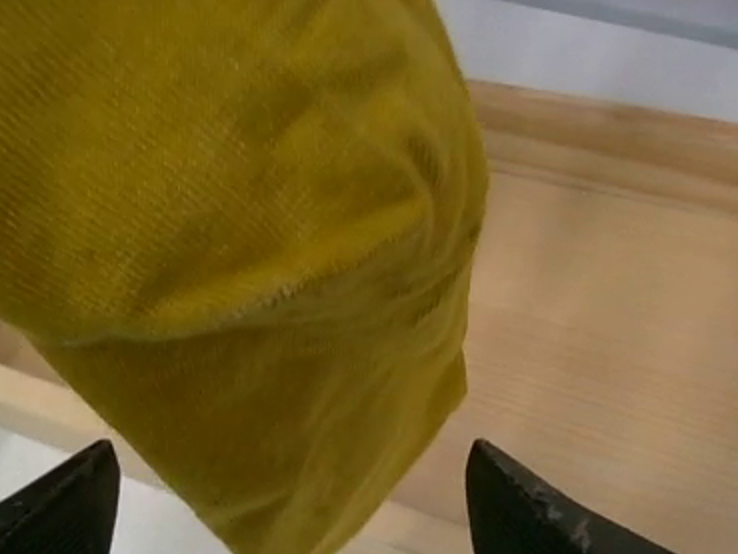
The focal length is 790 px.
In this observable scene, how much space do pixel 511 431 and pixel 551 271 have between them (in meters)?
0.089

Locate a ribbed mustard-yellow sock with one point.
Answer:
(173, 207)

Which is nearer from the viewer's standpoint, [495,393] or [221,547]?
[221,547]

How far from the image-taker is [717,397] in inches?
13.65

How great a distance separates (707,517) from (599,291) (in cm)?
11.5

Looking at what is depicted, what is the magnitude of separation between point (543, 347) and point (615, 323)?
3.6cm

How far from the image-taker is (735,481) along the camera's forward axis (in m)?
0.325

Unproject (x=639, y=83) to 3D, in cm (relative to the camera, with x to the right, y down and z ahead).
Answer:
(15.3, -11.0, 47.1)

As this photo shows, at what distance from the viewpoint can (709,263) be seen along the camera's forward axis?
0.388 m

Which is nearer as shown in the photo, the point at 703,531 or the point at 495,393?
the point at 703,531

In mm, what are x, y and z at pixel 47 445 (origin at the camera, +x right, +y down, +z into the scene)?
(-156, 81, 363)

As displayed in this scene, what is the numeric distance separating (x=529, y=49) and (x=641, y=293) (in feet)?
0.618

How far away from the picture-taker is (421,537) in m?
0.276

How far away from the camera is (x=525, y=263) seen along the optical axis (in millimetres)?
396

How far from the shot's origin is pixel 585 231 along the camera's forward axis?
1.327ft

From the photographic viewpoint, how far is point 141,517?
0.338 meters

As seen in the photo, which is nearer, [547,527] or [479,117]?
[547,527]

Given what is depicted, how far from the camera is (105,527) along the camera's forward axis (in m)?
0.135
